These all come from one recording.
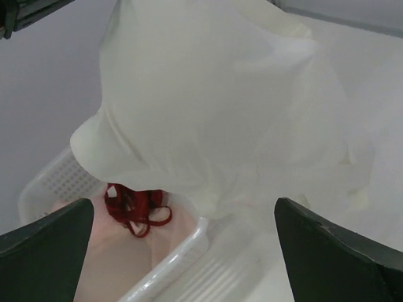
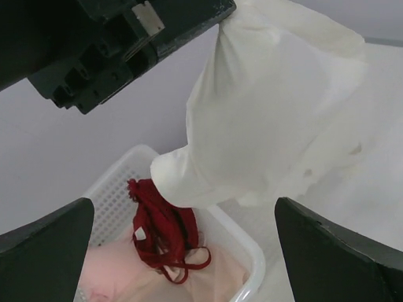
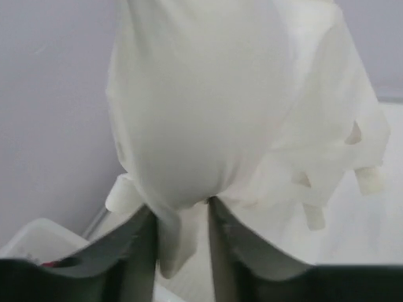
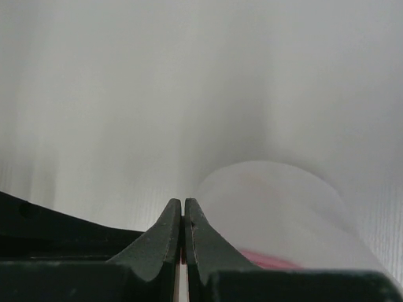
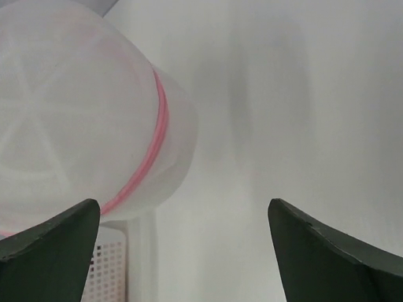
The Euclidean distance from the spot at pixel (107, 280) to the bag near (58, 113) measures 0.377 metres.
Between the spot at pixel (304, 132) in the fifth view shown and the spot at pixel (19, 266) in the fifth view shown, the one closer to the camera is the spot at pixel (19, 266) in the fifth view shown.
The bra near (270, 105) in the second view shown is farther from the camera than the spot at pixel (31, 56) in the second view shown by 0.078 metres.
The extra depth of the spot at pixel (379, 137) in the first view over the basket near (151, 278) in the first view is 0.092 metres.
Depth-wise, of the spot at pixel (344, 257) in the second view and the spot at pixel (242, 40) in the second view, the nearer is the spot at pixel (344, 257) in the second view.
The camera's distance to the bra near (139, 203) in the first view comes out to 0.500 metres.
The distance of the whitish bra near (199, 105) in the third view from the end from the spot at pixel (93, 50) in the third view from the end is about 0.492 metres.
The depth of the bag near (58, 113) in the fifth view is 0.194 metres.
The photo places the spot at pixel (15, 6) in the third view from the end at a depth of 0.436 metres.
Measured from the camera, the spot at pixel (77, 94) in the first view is 0.606 metres away.
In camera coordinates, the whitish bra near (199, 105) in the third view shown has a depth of 0.127 metres.
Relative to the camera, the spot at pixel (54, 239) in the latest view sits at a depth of 0.096 metres.
